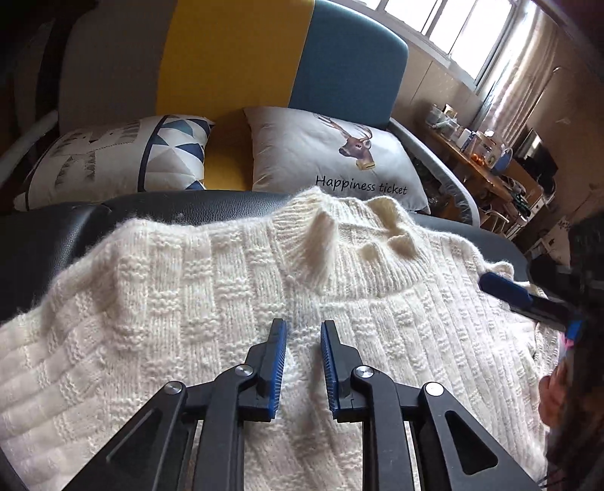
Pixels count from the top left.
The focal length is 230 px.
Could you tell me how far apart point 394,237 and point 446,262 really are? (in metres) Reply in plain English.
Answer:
I get 0.076 metres.
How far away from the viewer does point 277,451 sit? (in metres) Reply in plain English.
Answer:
Depth: 0.081 metres.
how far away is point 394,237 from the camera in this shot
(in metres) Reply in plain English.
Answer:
0.193 metres or so.
